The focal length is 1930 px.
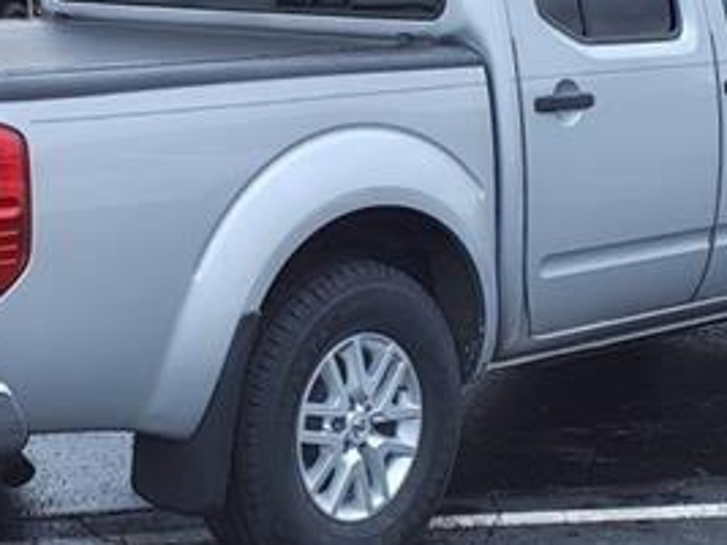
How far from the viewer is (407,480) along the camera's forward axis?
5178mm

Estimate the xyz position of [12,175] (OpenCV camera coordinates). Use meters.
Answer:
(-0.75, -0.21, 4.10)

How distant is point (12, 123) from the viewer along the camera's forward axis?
410cm

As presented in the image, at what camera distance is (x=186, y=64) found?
4595 mm

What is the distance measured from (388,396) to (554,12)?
1.24 meters

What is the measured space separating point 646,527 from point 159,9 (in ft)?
7.16

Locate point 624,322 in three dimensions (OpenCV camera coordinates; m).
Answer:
(0.78, 0.15, 5.85)

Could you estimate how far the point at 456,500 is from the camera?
5.82 meters

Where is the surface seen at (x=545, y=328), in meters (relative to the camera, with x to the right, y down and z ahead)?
(0.52, 0.16, 5.58)

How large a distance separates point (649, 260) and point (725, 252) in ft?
1.28

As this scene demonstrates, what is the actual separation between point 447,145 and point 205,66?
0.81 meters

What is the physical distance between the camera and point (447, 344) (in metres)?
5.21

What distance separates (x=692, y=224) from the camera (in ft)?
19.3

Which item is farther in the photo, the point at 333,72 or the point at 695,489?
the point at 695,489

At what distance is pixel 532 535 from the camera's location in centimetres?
550

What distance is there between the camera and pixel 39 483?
19.5 feet

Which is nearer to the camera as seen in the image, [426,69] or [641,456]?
[426,69]

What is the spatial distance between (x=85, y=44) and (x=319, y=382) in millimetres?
1340

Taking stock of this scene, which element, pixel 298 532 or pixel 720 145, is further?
pixel 720 145

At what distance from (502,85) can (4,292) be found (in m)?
1.69

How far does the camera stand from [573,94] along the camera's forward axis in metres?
5.43
